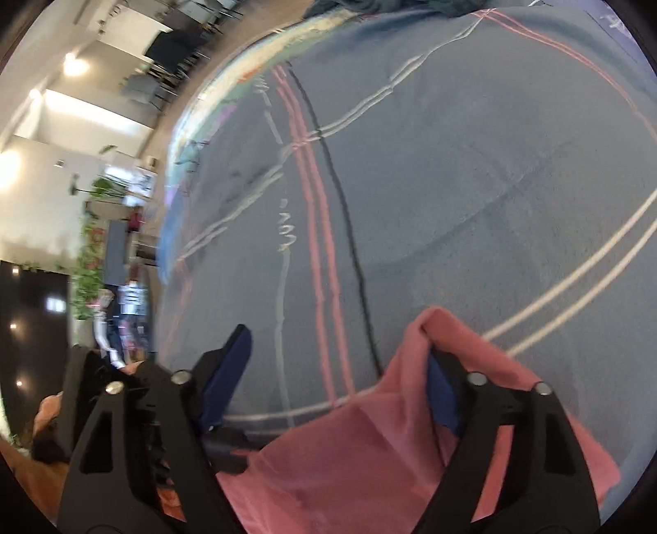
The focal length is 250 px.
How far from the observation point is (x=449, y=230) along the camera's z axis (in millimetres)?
124

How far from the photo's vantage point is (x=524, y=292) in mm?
88

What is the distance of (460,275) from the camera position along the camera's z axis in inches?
4.37

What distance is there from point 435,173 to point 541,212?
0.07m

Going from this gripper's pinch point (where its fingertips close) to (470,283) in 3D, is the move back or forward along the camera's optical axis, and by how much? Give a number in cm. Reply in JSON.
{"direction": "back", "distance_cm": 2.3}

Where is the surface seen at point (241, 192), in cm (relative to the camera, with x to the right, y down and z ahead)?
(-11.1, -8.4, 29.5)

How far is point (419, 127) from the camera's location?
174 mm

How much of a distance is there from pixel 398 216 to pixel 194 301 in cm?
25.3

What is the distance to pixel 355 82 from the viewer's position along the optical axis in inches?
9.91

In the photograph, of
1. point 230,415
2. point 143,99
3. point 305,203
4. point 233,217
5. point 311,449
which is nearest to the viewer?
point 311,449

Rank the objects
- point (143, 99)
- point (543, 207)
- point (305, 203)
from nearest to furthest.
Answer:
1. point (543, 207)
2. point (305, 203)
3. point (143, 99)

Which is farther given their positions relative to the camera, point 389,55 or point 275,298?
point 389,55

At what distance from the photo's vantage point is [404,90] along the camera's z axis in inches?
8.03

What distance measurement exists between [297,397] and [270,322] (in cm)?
6.0

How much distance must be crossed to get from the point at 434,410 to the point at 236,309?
0.18m

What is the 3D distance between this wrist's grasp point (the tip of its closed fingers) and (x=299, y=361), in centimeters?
3.7

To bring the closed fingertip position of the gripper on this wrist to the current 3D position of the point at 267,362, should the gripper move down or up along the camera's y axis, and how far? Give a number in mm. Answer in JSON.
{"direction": "down", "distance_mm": 35}

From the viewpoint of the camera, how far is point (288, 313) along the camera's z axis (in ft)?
0.56

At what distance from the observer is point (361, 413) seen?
0.10 meters

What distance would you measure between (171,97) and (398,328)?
5.23 m

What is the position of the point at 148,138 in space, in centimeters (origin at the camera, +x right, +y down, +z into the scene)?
(-331.6, -222.5, 332.5)

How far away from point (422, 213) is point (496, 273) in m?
0.06

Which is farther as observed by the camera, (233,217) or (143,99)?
(143,99)

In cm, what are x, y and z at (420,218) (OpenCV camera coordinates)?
(5.4, -2.5, 14.0)

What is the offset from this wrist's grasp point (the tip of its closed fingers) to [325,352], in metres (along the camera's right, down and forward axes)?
(-0.004, 0.017, 0.010)

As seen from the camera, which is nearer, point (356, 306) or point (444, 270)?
point (444, 270)

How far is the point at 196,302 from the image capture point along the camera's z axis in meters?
0.27
